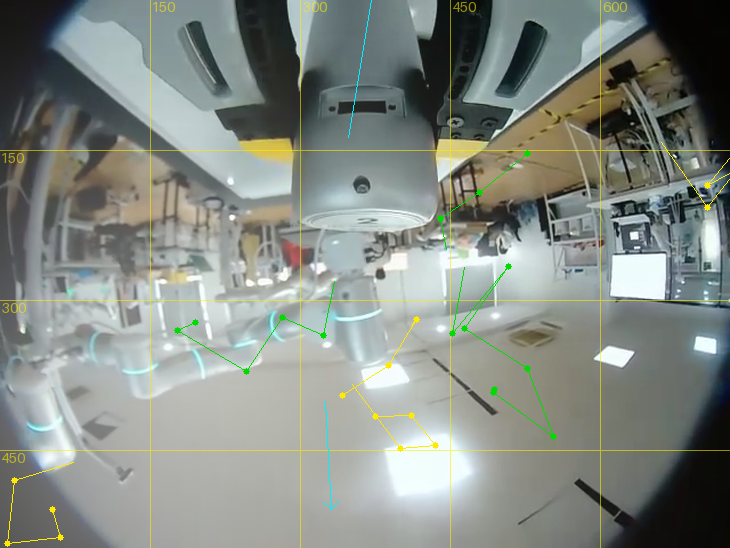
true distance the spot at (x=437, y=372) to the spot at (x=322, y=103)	356 centimeters.
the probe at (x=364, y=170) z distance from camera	7 centimeters.
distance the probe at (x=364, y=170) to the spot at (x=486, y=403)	285 centimeters.
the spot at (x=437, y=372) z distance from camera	306 centimeters.
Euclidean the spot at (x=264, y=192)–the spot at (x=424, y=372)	330 centimeters.
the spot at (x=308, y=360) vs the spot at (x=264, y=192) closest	The spot at (x=264, y=192).
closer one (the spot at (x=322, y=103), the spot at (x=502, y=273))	The spot at (x=322, y=103).
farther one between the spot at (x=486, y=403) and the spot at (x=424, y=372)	The spot at (x=424, y=372).
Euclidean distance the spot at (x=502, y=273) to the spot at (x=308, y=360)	470 centimeters.
